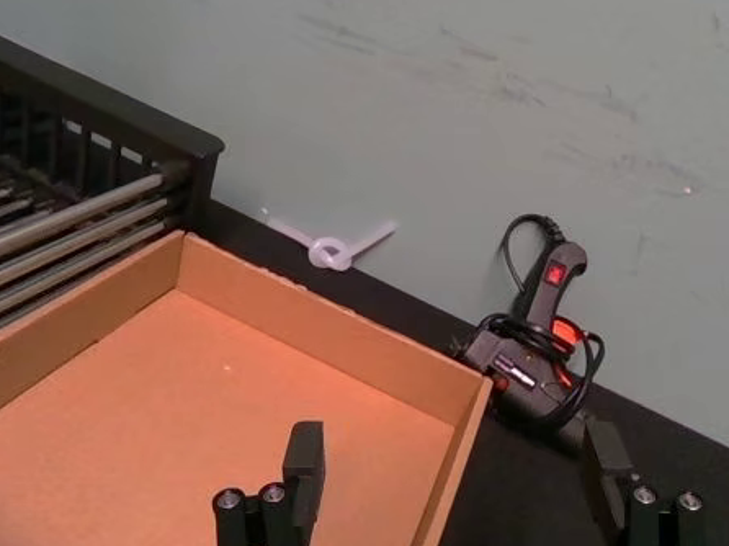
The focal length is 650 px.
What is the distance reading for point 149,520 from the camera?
0.276 metres

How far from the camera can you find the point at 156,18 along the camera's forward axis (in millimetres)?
469

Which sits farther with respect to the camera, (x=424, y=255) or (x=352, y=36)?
(x=424, y=255)

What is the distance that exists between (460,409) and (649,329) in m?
0.150

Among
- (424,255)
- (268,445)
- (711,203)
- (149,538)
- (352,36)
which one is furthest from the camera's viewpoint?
(424,255)

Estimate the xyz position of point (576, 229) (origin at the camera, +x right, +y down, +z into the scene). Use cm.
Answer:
(13.8, -2.8, 40.8)

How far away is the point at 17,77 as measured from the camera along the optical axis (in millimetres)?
399

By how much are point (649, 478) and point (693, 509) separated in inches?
10.40

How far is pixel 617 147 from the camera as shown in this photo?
1.232ft

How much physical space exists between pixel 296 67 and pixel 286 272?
0.462ft

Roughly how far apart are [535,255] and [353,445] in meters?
0.179

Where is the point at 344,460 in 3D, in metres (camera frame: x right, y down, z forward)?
(-0.010, 0.094, 0.329)

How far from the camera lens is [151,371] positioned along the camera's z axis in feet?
1.128

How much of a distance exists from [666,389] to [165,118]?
372mm

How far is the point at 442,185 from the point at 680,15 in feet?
0.583

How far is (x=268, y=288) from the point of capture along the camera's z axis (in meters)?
0.381

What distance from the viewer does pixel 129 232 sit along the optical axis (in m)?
0.360

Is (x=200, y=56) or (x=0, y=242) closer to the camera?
(x=0, y=242)

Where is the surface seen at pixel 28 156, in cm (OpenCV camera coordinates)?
(-21.4, -7.5, 43.1)

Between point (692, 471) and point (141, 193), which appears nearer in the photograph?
point (141, 193)

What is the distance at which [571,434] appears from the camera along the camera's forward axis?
369 mm

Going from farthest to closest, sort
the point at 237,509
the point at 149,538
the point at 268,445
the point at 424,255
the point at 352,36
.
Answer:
the point at 424,255 → the point at 352,36 → the point at 268,445 → the point at 149,538 → the point at 237,509

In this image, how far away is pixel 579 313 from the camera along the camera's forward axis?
43.0 centimetres
